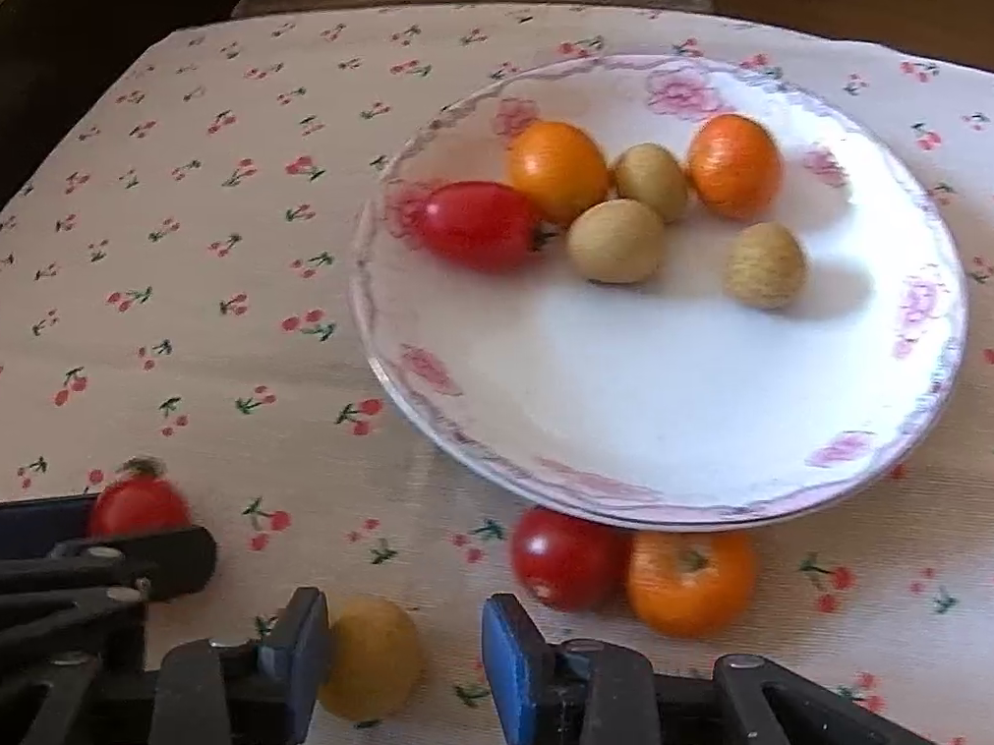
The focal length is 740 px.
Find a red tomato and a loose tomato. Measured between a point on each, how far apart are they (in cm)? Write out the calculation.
Red tomato: at (480, 228), depth ≈ 21.6 cm
Loose tomato: at (566, 556), depth ≈ 17.0 cm
Gap across the image ≈ 9.3 cm
Depth gap = 21.6 − 17.0 = 4.6 cm
Distance = √(gap across the image² + depth gap²) = √(9.3² + 4.6²) = 10.4 cm
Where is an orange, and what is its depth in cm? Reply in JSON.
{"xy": [691, 580], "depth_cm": 15.9}
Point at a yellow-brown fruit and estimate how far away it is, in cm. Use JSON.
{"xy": [373, 659], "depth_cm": 16.4}
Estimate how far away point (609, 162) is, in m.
0.24
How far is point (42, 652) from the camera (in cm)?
10.7
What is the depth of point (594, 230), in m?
0.21
